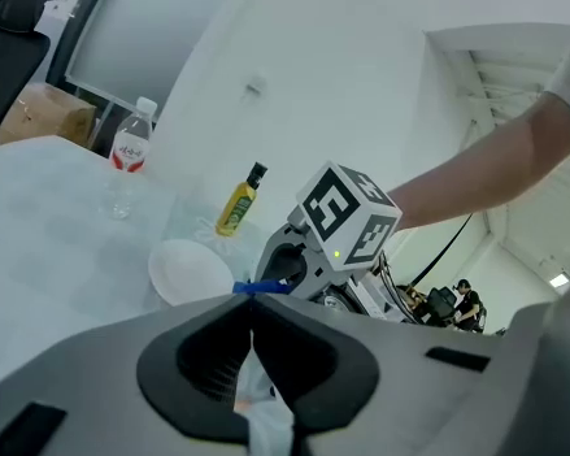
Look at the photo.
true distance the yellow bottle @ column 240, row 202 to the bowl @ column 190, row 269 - 205 mm
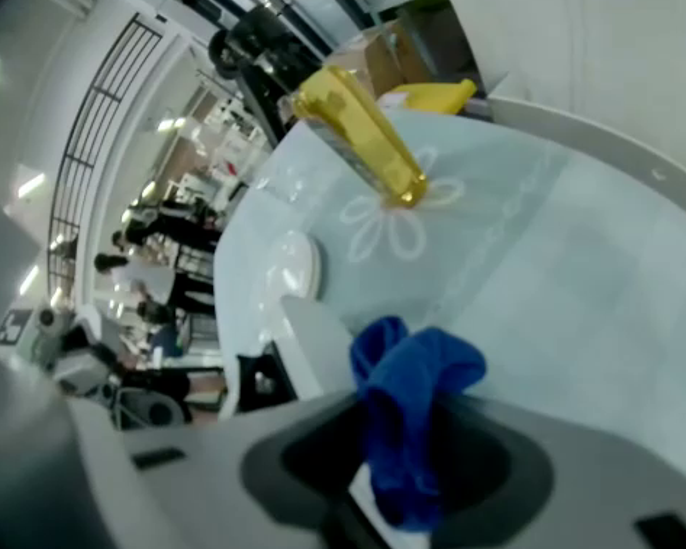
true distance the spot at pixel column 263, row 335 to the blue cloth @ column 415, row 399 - 318 mm
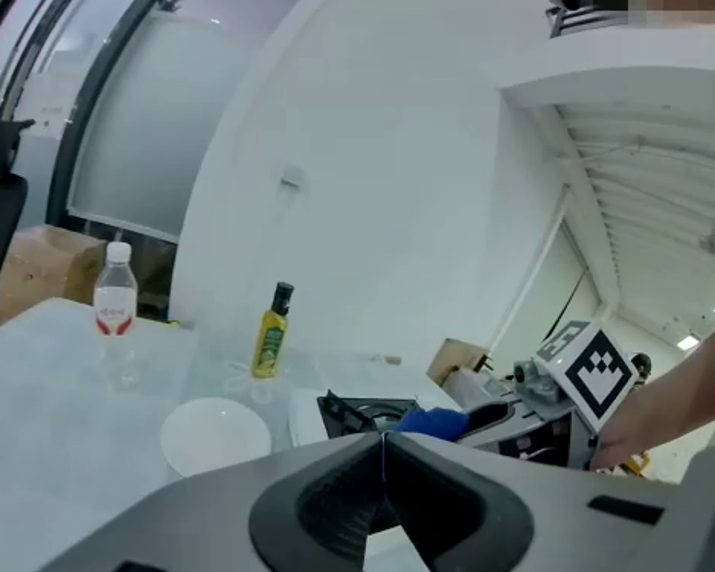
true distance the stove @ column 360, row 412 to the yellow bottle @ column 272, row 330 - 233 mm
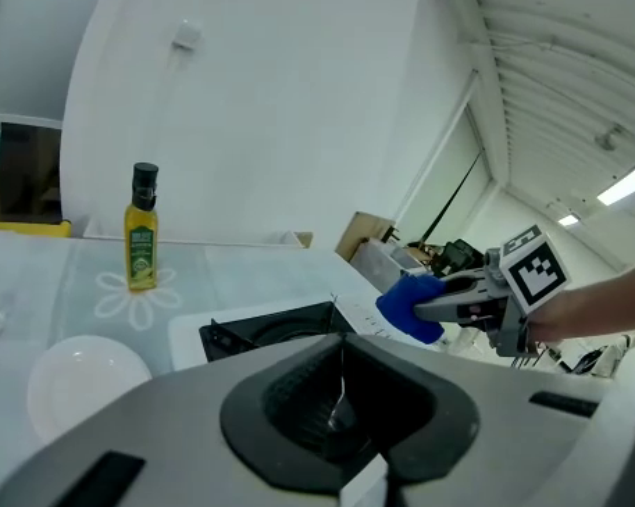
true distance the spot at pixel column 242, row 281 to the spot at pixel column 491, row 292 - 436 mm
